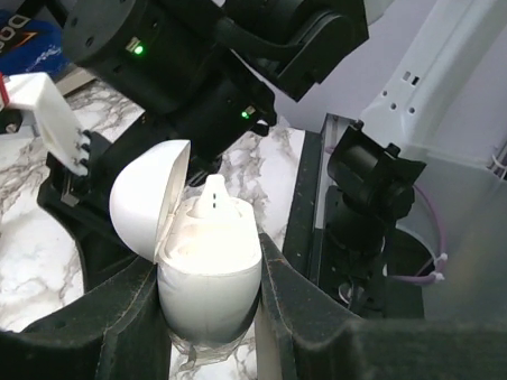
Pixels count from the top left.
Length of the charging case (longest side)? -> around 5.3cm
